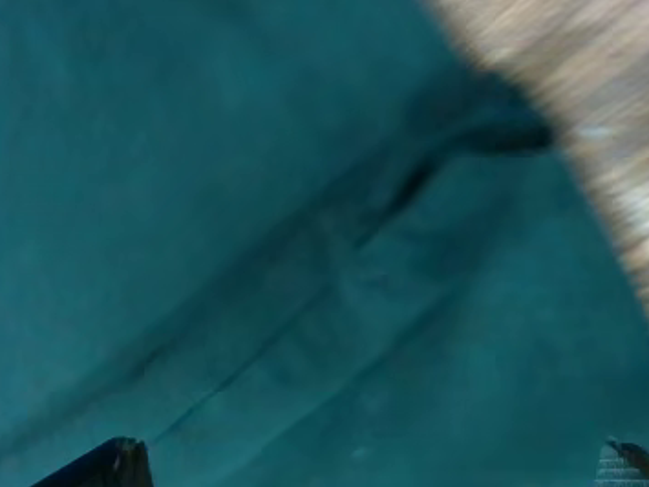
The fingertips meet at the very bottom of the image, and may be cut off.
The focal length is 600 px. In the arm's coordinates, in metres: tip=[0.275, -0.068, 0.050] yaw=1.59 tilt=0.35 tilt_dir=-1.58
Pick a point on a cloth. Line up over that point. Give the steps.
Cloth: pixel (340, 290)
Where the gripper would land: (461, 295)
Error right in the image: about -0.033 m
Error up in the image: about -0.004 m
Image right, in the arm's axes = (cos(yaw), sin(yaw)) = (cos(1.59), sin(1.59)) = (-0.019, 1.000)
Image up, in the arm's axes = (-sin(yaw), cos(yaw)) = (-1.000, -0.019)
Move = error right * image right + error up * image up = -0.033 * (-0.019, 1.000) + (-0.004) * (-1.000, -0.019) = (0.005, -0.033) m
New position = tip + move = (0.275, -0.068) + (0.005, -0.033) = (0.280, -0.101) m
Distance to move = sqrt(0.005^2 + (-0.033)^2) = 0.033 m
Lined up before the move (within 0.02 m)? 0.033 >= 0.02, so no
